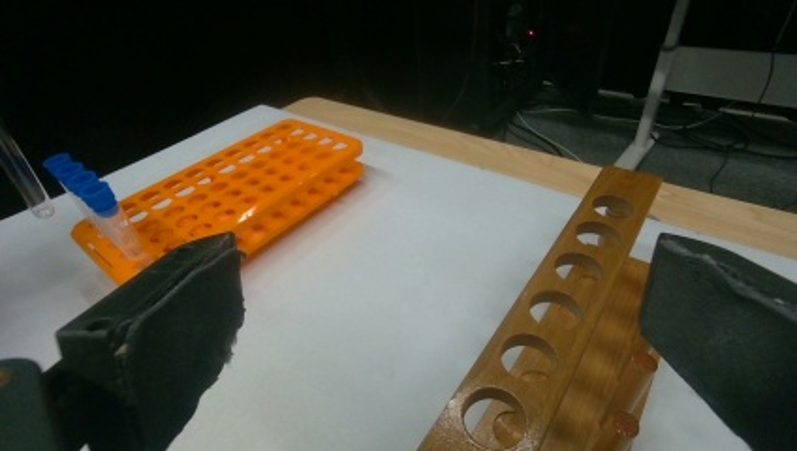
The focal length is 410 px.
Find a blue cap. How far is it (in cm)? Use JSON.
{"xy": [98, 196], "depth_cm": 24.9}
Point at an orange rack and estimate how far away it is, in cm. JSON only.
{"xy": [258, 185], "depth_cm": 36.7}
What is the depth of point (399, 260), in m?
0.34
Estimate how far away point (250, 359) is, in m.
0.28
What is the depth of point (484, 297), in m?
0.30
